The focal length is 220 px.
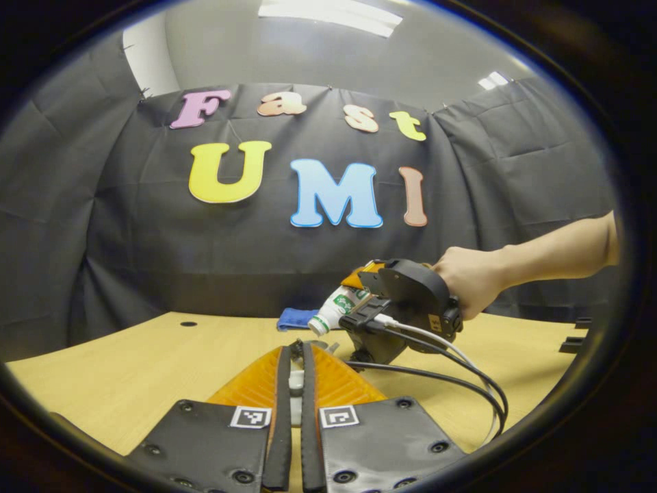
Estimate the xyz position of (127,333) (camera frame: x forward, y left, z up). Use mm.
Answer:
(382, 569, -290)

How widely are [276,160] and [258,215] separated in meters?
0.285

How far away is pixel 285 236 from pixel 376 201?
41.7 cm

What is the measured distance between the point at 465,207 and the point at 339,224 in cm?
68.2

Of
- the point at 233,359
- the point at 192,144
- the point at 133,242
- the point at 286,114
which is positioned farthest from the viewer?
the point at 286,114

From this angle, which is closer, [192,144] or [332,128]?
[192,144]

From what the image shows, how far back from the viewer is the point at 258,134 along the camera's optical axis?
837 millimetres

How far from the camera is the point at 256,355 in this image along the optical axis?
0.421 metres

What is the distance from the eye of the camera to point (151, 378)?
219 millimetres

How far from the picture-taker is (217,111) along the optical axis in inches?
32.04

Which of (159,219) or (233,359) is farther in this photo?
(159,219)

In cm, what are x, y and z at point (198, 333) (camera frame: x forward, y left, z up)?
(50.6, 37.0, -29.2)

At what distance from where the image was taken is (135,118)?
0.672m

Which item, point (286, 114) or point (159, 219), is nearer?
point (159, 219)

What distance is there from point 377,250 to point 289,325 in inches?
18.55

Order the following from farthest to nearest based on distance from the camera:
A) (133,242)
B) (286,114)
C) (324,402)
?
(286,114)
(133,242)
(324,402)

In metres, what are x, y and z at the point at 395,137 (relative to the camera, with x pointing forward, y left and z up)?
(0.985, -0.380, 0.645)

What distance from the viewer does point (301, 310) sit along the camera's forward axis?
0.784 metres

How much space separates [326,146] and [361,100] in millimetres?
505

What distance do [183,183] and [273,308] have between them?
27.40 inches

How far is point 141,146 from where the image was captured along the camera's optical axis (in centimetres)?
68.5

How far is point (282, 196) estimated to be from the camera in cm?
81.5

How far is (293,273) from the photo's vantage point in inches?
31.09
